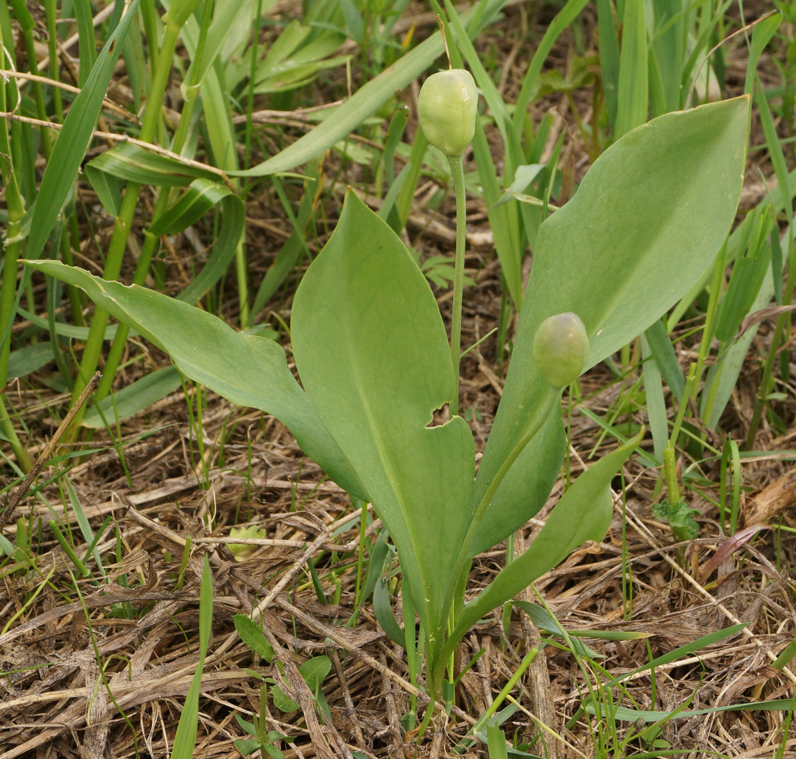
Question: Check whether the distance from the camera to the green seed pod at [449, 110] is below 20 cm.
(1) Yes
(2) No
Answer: 2

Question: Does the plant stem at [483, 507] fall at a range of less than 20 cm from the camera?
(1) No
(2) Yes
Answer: 1

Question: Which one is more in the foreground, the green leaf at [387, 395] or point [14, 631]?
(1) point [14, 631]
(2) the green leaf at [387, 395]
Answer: 2

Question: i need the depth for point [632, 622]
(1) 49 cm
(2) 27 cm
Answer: 1

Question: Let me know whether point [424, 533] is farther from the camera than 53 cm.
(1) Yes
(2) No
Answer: 2

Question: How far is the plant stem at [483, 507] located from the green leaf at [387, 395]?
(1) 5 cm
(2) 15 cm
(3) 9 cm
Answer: 1

